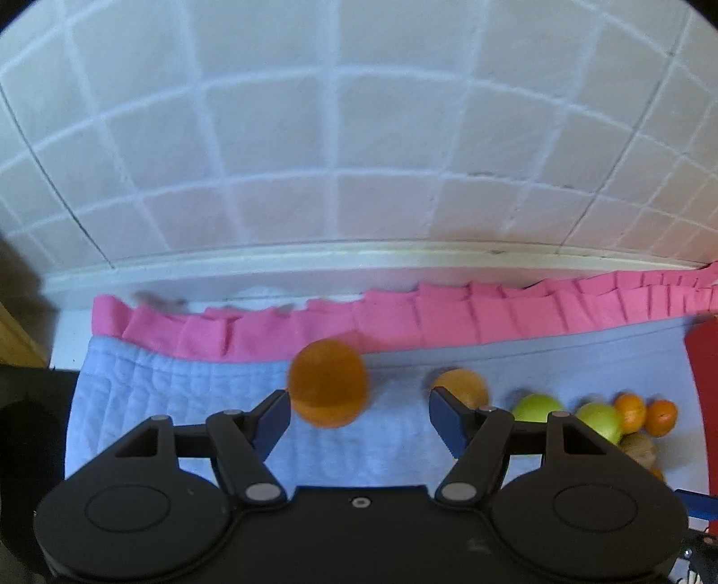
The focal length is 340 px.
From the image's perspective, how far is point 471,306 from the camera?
282 mm

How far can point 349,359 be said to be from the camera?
20.2 cm

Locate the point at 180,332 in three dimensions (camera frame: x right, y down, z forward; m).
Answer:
(-0.144, 0.013, 0.243)

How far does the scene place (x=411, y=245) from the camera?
28.0 centimetres

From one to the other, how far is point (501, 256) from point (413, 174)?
0.428ft

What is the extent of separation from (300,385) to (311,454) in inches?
1.96

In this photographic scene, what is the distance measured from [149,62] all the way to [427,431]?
0.295 meters

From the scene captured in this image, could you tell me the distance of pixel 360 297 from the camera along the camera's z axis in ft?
0.989

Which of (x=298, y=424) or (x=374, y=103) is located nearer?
(x=374, y=103)

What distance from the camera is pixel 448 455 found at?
0.743 ft

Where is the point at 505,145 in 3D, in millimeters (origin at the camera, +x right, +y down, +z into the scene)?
(96, -113, 189)

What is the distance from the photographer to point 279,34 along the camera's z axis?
4.73 inches

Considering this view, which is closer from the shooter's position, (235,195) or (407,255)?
(235,195)

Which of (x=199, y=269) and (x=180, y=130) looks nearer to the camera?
(x=180, y=130)

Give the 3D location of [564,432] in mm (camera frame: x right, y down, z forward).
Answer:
(59, 34, 81)

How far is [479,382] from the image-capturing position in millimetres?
224

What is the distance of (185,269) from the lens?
0.267m

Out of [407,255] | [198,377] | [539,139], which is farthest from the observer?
[407,255]

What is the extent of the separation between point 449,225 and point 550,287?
0.134 m

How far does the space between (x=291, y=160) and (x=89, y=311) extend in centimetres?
29.0

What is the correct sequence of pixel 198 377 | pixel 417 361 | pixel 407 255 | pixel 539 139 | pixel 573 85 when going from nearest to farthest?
pixel 573 85, pixel 539 139, pixel 198 377, pixel 417 361, pixel 407 255

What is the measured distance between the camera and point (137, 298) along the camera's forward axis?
0.280m

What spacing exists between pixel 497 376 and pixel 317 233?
184mm
